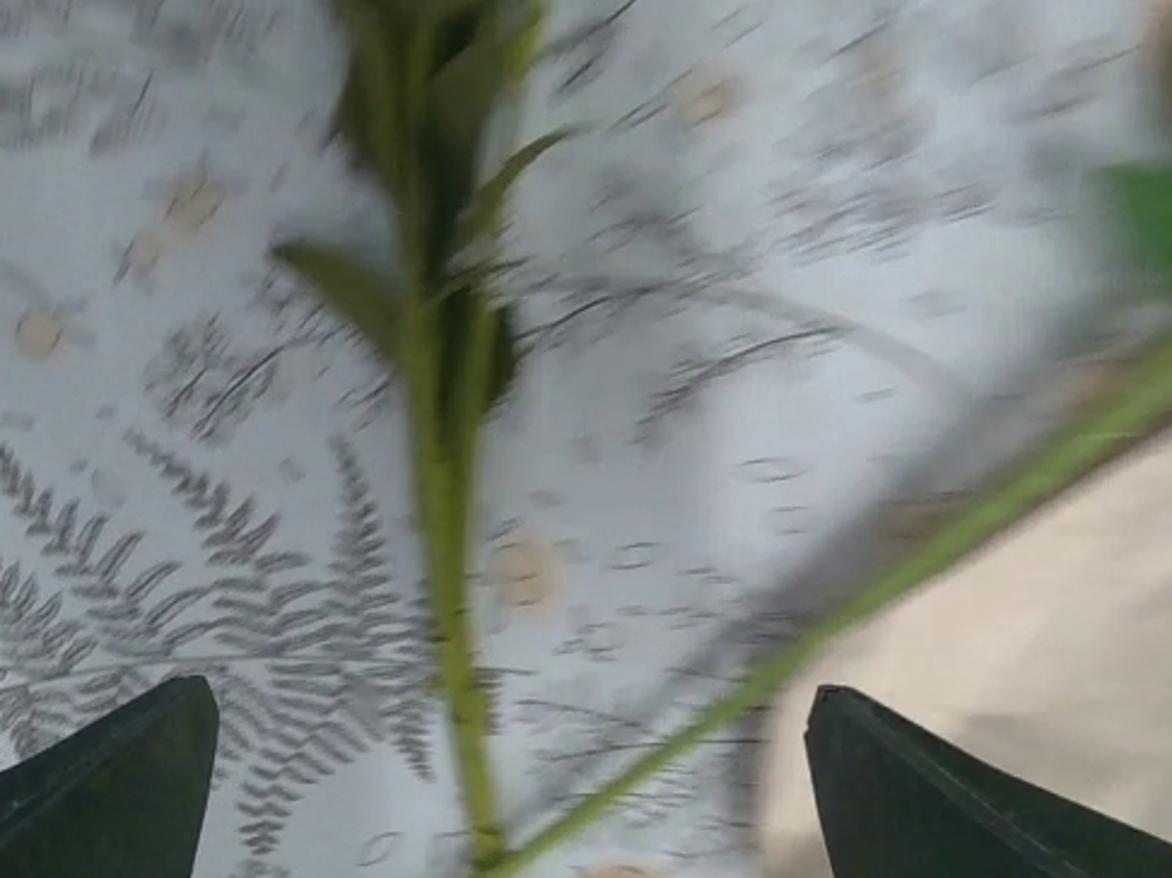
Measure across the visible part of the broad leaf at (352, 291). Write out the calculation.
Real size ≈ 2.5 cm
Endpoints: (299, 242), (397, 332)
Size in pixels = √((397 − 299)² + (332 − 242)²) = 133 px
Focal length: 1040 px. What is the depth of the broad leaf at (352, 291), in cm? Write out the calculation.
Distance from the camera = focal length × real size ÷ size in pixels = 1040 × 2.5 ÷ 133 = 19.5 cm
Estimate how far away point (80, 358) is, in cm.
20.7
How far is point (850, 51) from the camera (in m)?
0.182
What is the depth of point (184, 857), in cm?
13.6
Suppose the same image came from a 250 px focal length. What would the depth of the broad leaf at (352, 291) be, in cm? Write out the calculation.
Distance from the camera = focal length × real size ÷ size in pixels = 250 × 2.5 ÷ 133 = 4.7 cm
